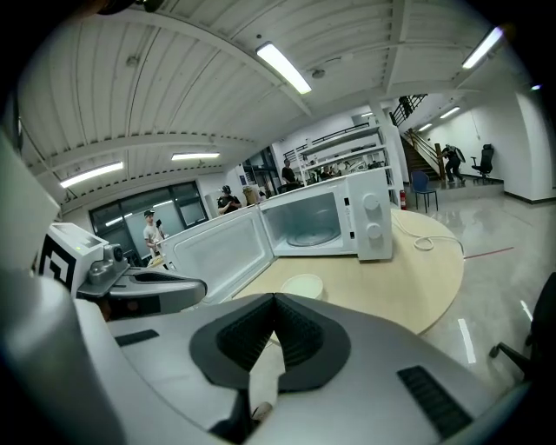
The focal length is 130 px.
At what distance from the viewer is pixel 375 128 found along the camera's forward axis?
1.983 m

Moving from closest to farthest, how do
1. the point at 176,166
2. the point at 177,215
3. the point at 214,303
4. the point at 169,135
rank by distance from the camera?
the point at 214,303
the point at 169,135
the point at 176,166
the point at 177,215

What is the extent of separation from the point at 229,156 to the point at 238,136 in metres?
1.033

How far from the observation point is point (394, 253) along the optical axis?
0.326m

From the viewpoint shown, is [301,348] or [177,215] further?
[177,215]

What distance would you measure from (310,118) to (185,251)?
154.64 inches

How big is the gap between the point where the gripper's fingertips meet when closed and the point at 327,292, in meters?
0.267

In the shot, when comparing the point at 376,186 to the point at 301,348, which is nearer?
the point at 301,348

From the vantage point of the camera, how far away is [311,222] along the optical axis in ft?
2.268

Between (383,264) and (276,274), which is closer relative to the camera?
(383,264)

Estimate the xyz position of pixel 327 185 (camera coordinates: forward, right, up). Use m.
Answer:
(0.360, 0.150, 0.121)

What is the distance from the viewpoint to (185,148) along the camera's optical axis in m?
2.600

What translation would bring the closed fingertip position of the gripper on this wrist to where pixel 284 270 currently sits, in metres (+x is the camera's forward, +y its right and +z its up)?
(0.370, 0.041, -0.108)

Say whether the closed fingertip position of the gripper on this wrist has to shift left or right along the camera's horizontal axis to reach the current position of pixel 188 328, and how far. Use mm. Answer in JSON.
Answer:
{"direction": "left", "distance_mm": 32}

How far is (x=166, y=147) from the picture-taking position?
2.202m

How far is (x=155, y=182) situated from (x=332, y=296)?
4973 mm

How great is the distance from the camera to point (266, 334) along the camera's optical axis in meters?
0.090

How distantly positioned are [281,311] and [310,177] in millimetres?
3801

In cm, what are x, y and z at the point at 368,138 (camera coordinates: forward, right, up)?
(237.5, 219.4, 208.3)

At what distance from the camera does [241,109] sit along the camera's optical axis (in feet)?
6.824

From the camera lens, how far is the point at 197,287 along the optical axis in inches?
5.15

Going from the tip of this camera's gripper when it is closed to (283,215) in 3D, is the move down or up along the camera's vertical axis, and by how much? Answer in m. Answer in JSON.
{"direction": "up", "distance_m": 0.111}

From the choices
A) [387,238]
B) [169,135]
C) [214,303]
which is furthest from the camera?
[169,135]

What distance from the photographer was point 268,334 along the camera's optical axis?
92 mm

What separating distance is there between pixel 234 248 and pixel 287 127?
12.960ft

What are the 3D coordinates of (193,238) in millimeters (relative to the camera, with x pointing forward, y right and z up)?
(338, -231, -32)

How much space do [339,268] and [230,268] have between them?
0.351 meters
